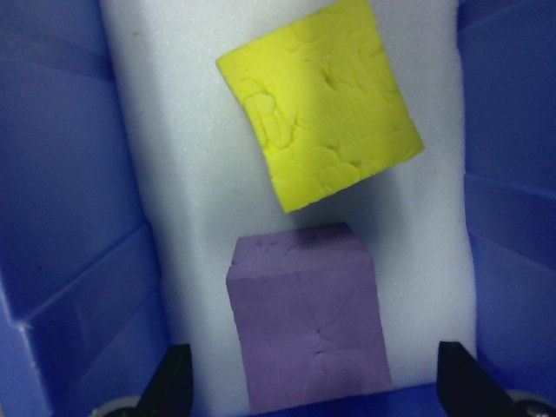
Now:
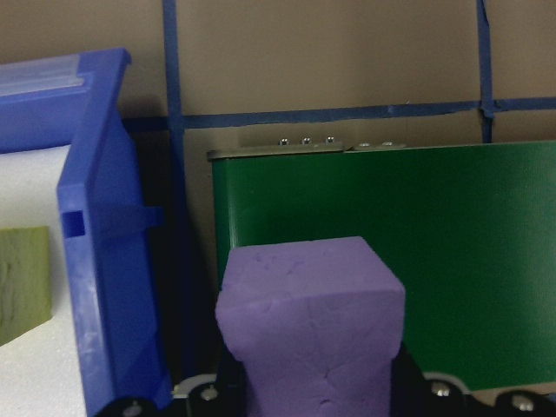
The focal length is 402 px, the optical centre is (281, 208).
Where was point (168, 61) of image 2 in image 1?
out of view
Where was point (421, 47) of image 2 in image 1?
out of view
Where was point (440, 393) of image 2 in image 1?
on the gripper
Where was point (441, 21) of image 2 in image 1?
out of view
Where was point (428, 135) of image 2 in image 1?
out of view
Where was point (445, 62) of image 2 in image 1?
out of view
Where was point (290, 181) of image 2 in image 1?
out of view
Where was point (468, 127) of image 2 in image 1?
out of view
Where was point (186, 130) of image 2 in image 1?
out of view
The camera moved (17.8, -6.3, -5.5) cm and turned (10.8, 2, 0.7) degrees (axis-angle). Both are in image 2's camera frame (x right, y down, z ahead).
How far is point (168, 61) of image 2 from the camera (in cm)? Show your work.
Same point in image 1: out of view, so can't triangulate
Depth ≈ 29.8 cm
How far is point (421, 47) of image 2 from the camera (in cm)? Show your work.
Same point in image 1: out of view, so can't triangulate
Depth ≈ 30.8 cm
